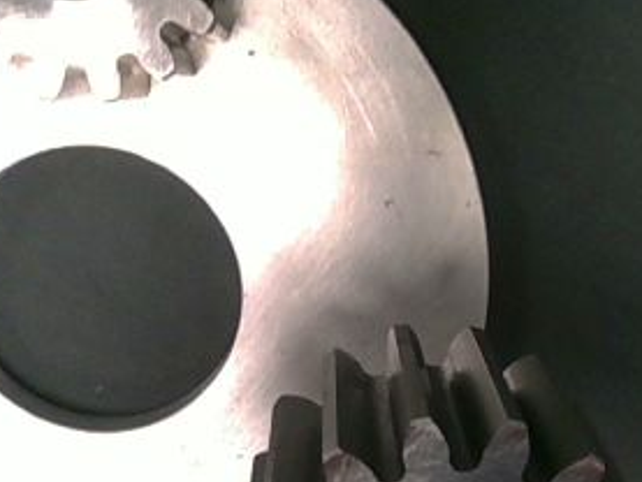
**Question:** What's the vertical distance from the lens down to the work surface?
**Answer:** It's 15.7 centimetres up.

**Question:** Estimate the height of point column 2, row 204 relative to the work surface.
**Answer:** Its height is 0.0 centimetres.

